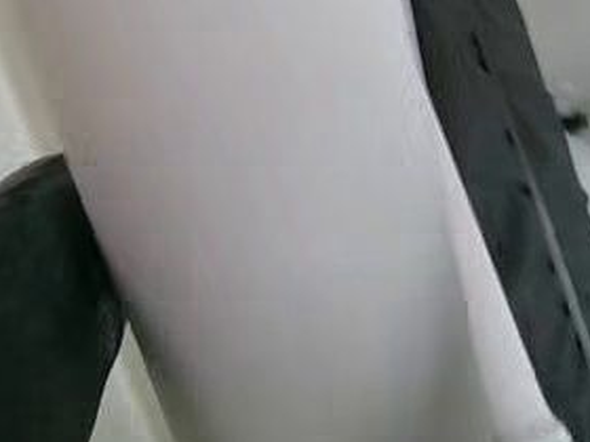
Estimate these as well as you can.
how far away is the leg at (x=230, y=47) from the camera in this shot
About 0.068 metres from the camera.

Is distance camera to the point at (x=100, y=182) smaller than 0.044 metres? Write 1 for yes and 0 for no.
0

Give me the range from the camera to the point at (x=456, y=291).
It's 0.081 metres away.

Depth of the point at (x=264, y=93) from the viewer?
It's about 0.070 metres away.

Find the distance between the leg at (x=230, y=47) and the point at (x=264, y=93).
About 0.005 metres, straight-line.

